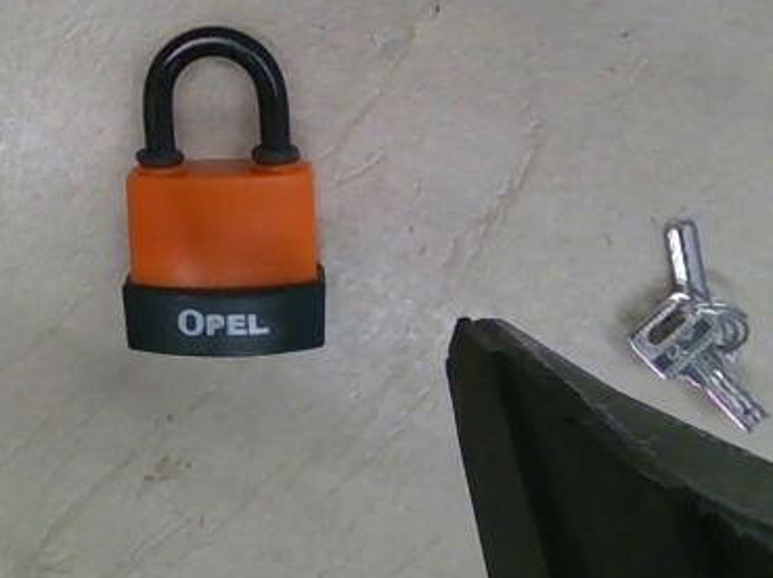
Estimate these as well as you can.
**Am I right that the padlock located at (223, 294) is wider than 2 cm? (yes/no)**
yes

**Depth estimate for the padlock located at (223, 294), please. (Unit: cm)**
about 20.0 cm

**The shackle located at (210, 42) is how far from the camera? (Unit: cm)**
about 19.7 cm

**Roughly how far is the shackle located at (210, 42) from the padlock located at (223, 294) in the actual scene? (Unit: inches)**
about 2.2 in

